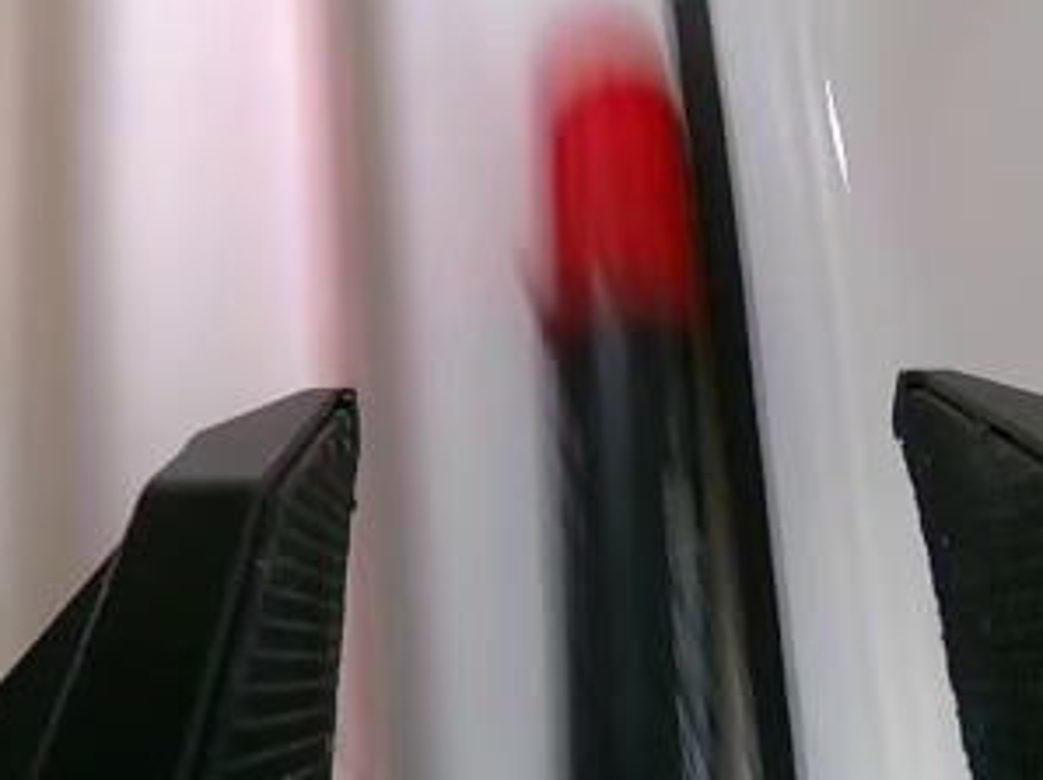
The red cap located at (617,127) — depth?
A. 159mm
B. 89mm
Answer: A.
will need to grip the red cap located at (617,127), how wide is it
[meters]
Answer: 0.015m
